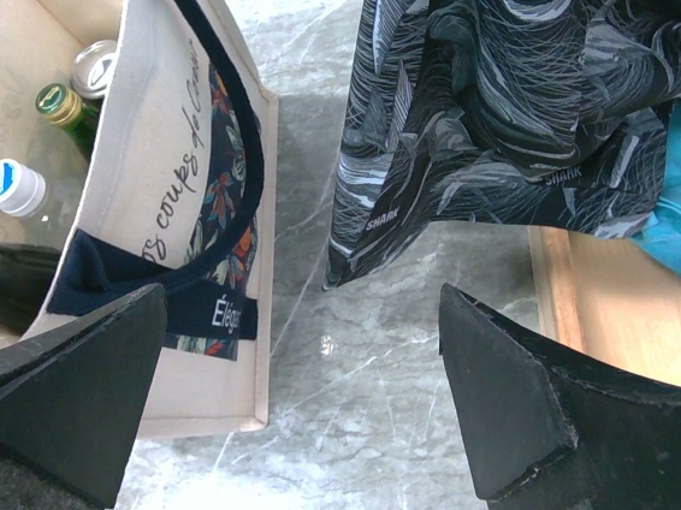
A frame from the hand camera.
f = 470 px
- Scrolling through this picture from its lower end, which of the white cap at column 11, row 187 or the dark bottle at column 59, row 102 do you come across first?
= the white cap
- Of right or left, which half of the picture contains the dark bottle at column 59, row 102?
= left
